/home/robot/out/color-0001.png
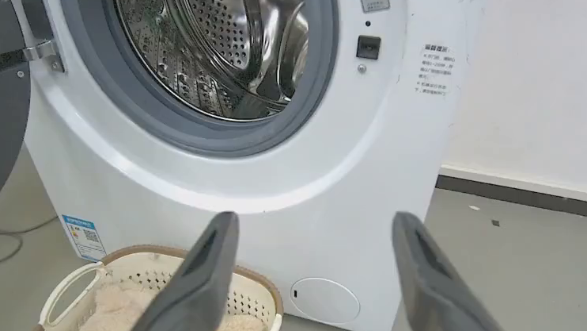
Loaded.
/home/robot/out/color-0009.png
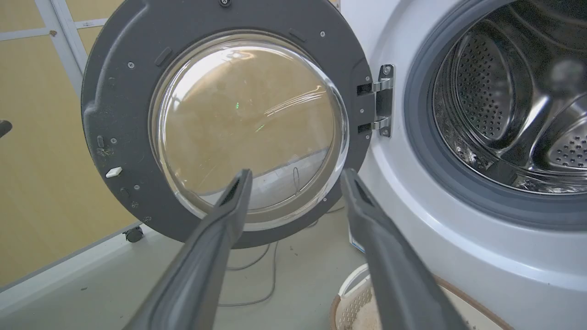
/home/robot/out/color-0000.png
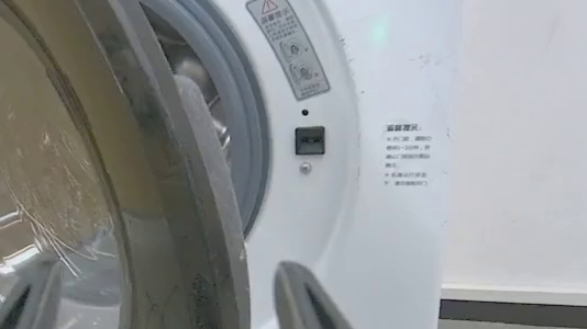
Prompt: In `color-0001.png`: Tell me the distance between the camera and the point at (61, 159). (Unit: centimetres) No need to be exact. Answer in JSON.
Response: {"estimate_cm": 62}

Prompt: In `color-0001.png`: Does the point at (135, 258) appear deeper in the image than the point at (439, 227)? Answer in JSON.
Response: {"estimate": false}

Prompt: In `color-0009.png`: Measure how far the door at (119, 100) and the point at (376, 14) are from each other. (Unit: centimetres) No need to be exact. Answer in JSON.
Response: {"estimate_cm": 43}

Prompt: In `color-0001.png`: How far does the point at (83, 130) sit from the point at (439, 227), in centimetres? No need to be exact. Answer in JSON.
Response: {"estimate_cm": 76}

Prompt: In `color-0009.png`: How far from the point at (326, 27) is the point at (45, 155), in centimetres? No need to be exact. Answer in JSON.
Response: {"estimate_cm": 93}

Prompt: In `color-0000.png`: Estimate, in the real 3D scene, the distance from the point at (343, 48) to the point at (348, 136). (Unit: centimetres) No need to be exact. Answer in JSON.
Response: {"estimate_cm": 7}

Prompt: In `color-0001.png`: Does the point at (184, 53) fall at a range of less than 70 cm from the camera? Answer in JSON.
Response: {"estimate": false}

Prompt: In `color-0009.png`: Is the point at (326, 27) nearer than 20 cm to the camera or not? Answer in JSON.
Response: {"estimate": false}

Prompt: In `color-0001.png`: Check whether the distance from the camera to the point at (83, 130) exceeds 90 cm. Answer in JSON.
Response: {"estimate": false}

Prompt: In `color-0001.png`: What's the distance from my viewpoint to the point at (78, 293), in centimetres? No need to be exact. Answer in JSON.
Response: {"estimate_cm": 55}

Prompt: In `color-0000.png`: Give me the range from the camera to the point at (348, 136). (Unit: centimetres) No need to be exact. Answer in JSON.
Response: {"estimate_cm": 44}

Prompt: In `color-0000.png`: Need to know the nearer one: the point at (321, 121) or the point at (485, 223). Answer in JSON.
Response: {"estimate": "point at (321, 121)"}

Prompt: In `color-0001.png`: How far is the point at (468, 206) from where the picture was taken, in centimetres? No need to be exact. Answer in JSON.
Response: {"estimate_cm": 98}

